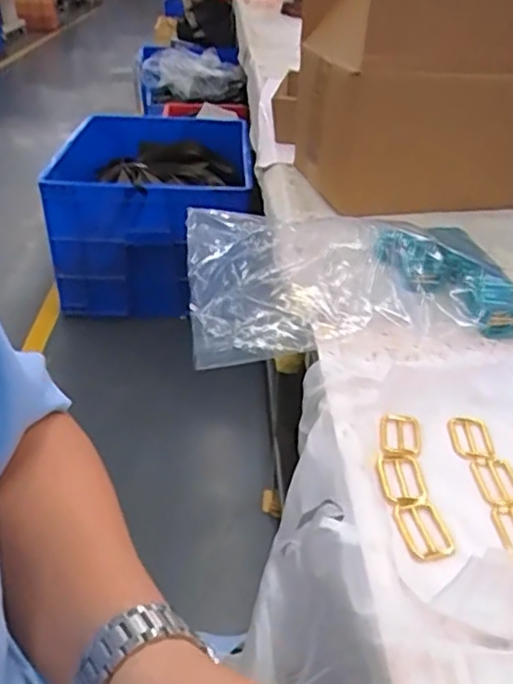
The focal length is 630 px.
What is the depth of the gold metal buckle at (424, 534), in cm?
41.7
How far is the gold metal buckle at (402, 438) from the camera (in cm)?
49.5
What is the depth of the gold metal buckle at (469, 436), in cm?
49.9
